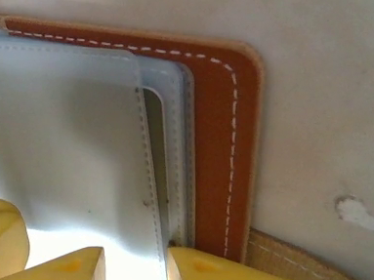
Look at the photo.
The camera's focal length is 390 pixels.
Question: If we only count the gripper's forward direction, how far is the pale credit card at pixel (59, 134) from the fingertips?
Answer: 1.1 centimeters

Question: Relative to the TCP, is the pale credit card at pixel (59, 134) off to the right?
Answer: no

